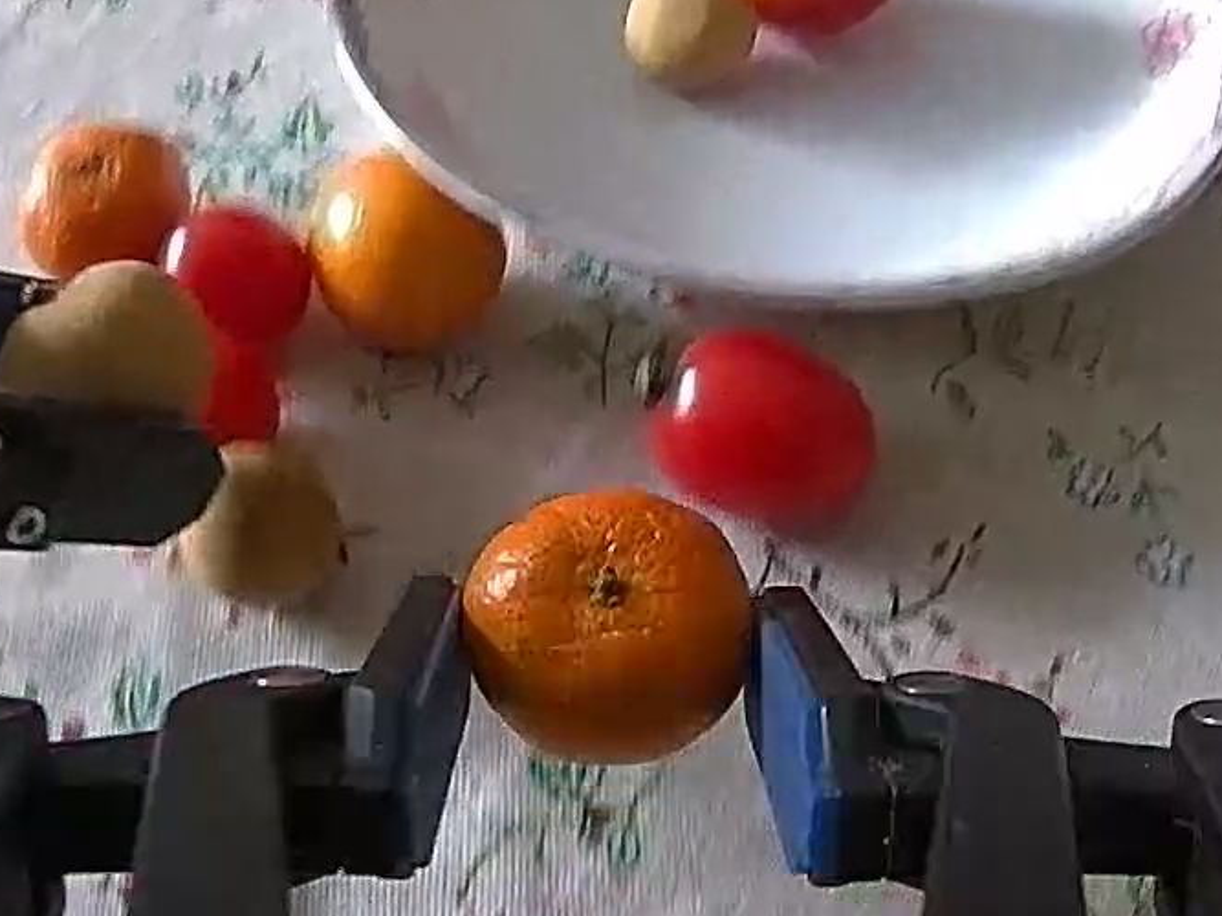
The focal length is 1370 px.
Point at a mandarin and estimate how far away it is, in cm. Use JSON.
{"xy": [609, 623], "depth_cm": 12.9}
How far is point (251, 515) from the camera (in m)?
0.196
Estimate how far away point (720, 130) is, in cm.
26.1
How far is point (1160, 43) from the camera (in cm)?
25.8
